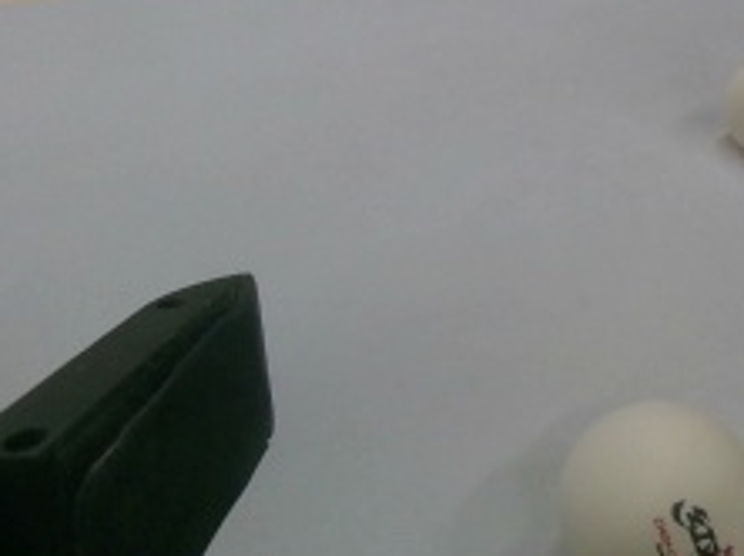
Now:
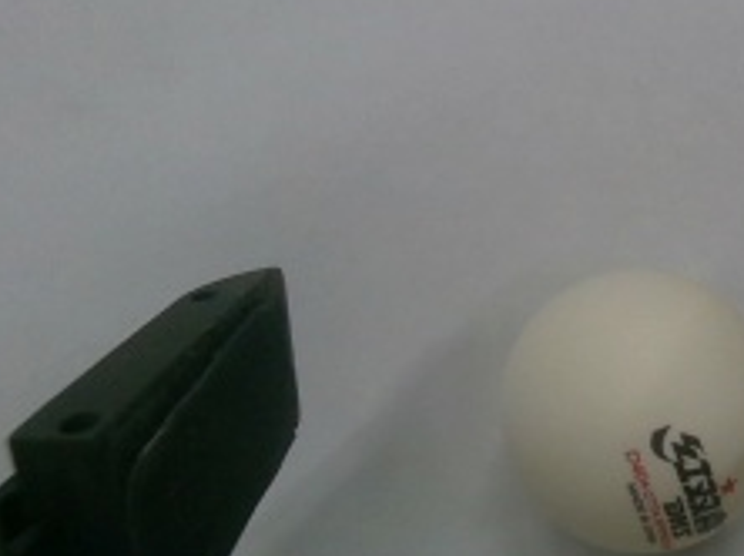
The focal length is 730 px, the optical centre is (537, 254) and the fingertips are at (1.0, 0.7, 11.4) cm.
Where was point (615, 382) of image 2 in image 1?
[643, 472]
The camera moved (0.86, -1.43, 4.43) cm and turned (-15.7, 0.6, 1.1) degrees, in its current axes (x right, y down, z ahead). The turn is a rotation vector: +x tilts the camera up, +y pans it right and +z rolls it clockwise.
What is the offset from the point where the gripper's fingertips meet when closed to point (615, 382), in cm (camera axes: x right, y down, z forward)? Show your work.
In image 1: (643, 472)
Lens distortion: small
Without the rotation = (643, 472) rotated by (15.7, -0.6, -1.1) degrees = (633, 264)
Shift in y = 264 - 382 = -118 px
Pixels from centre = 264 - 254 = 10 px
Depth = (focal length × move down - pixels from centre × move ahead) / shift = (730 × (-1.43) - 10 × 4.43) / (-118) = (-1043.9 - 44.3) / (-118) = -1088.2 / (-118) = 9.2 cm
Right of the camera = (x - centre x) × depth / focal length = (615 - 537) × 9.2 / 730 = 1.0 cm
Down from the camera = (y - centre y) × depth / focal length = (382 - 254) × 9.2 / 730 = 1.6 cm
Offset = (right, down, depth) - fingertips = (1.0, 1.6, 9.2) - (1.0, 0.7, 11.4) = (0.0, 0.9, -2.2) cm
Between the fingers? yes
